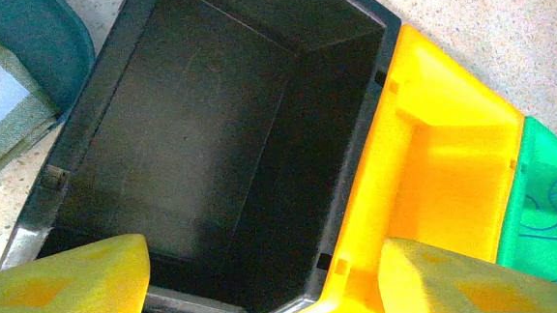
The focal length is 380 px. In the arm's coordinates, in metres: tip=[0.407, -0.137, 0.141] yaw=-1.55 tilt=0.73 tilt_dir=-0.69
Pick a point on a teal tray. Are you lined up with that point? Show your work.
Teal tray: at (6, 2)
Where the gripper would land if lowered vertically: (146, 193)
Offset right in the picture ≈ -0.067 m
Offset up in the picture ≈ 0.092 m
Picture right, in the arm's axes = (cos(yaw), sin(yaw)) = (cos(-1.55), sin(-1.55)) = (0.021, -1.000)
Picture up, in the arm's axes = (-sin(yaw), cos(yaw)) = (1.000, 0.021)
Move = offset right × picture right + offset up × picture up = -0.067 × (0.021, -1.000) + 0.092 × (1.000, 0.021) = (0.091, 0.069) m
New position = tip + move = (0.407, -0.137) + (0.091, 0.069) = (0.498, -0.068) m
Distance to move = √(0.091² + 0.069²) = 0.114 m
Lined up (within 0.02 m)? 0.114 ≥ 0.02, so no
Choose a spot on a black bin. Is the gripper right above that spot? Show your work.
Black bin: at (199, 119)
Where the gripper would land if lowered vertically: (146, 193)
Offset right in the picture ≈ 0.029 m
Offset up in the picture ≈ 0.041 m
Picture right, in the arm's axes = (cos(yaw), sin(yaw)) = (cos(-1.55), sin(-1.55)) = (0.021, -1.000)
Picture up, in the arm's axes = (-sin(yaw), cos(yaw)) = (1.000, 0.021)
Move = offset right × picture right + offset up × picture up = 0.029 × (0.021, -1.000) + 0.041 × (1.000, 0.021) = (0.042, -0.028) m
New position = tip + move = (0.407, -0.137) + (0.042, -0.028) = (0.449, -0.165) m
Distance to move = √(0.042² + (-0.028)²) = 0.050 m
Lined up (within 0.02 m)? 0.050 ≥ 0.02, so no
